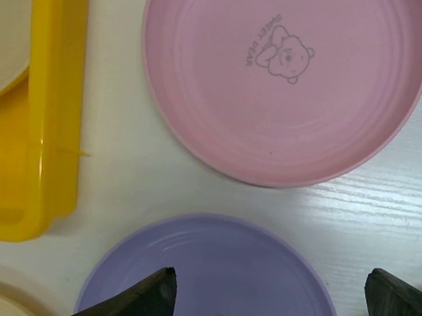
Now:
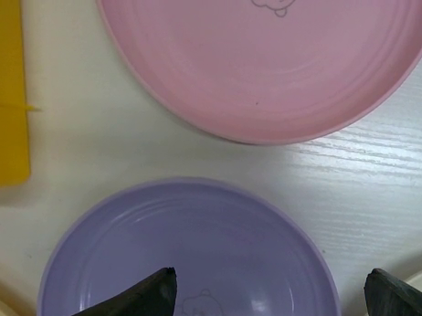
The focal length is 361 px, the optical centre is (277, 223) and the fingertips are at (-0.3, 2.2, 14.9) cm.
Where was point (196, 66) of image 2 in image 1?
[221, 122]
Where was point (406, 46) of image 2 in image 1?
[398, 106]
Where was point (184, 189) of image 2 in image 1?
[206, 223]
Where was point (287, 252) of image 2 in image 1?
[293, 283]
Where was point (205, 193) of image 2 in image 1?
[223, 227]
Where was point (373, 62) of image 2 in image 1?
[370, 119]
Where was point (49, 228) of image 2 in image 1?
[87, 255]
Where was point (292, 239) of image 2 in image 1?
[299, 271]
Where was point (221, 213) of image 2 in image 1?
[236, 245]
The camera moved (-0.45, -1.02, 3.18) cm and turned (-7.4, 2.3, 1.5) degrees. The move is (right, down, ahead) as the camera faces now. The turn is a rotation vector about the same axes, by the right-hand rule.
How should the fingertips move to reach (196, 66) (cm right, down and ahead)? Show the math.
Same point in image 1: (221, 122)
Lens distortion: small
With the camera's turn undone = (221, 122) rotated by (7.4, -2.3, -1.5) degrees = (200, 70)
Shift in x = 200 − 196 = 4 px, too small to triangulate
Estimated depth ≈ 22.5 cm
Right of the camera = (x − centre x) × depth / focal length = (196 − 277) × 22.5 / 361 = -5.0 cm
Down from the camera = (y − centre y) × depth / focal length = (66 − 223) × 22.5 / 361 = -9.8 cm
From the fingertips = (right, down, depth) − fingertips = (-5.0, -9.8, 22.5) − (-0.3, 2.2, 14.9) = (-4.7, -12.0, 7.6) cm
Between the fingers? no
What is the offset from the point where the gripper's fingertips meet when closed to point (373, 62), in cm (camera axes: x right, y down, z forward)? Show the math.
Same point in image 1: (370, 119)
Lens distortion: small
With the camera's turn undone = (370, 119) rotated by (7.4, -2.3, -1.5) degrees = (355, 65)
Shift in x = 355 − 373 = -18 px
Pixels from centre = 355 − 277 = 78 px
Depth = (focal length × move right − pixels from centre × move ahead) / shift = (361 × (-0.45) − 78 × 3.18) / (-18) = (-162.45 − 248.04) / (-18) = -410.49 / (-18) = 22.8 cm
Right of the camera ≈ 6.2 cm
Down from the camera ≈ -10.3 cm
From the fingertips = (right, down, depth) − fingertips = (6.2, -10.3, 22.8) − (-0.3, 2.2, 14.9) = (6.5, -12.5, 7.9) cm
Between the fingers? no
